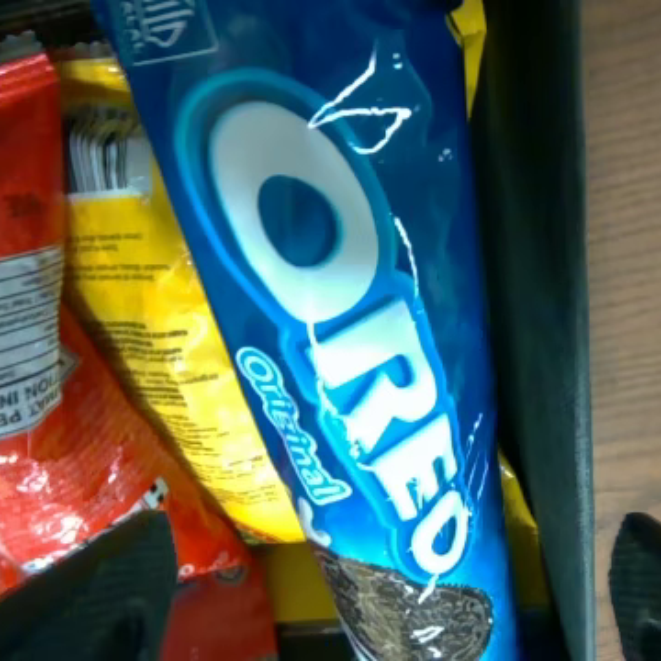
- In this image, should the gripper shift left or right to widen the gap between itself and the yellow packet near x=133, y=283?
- Right.
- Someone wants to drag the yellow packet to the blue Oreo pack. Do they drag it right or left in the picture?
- Right.
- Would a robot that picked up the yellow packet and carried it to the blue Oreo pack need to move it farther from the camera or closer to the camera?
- Closer.
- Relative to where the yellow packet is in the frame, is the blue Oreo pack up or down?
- Up.
